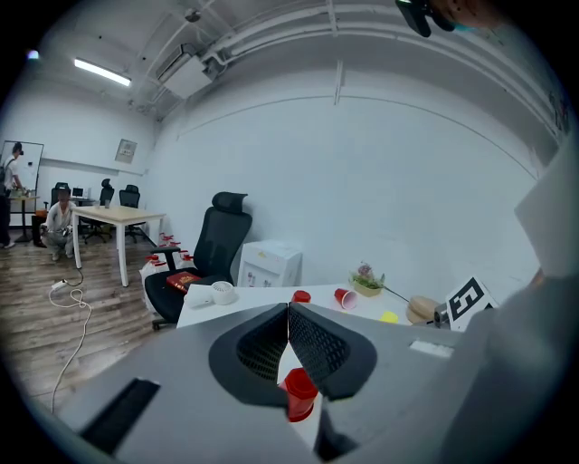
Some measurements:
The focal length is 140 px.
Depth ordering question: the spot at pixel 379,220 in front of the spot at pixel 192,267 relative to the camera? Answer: Yep.
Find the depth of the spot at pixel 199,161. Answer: 1.454 metres.
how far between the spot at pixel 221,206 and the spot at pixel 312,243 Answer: 0.780 metres.
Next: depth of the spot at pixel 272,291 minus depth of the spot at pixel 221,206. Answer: -0.548 metres.
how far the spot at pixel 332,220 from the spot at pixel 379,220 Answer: 0.311 metres.
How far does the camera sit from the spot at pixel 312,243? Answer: 0.950 metres.
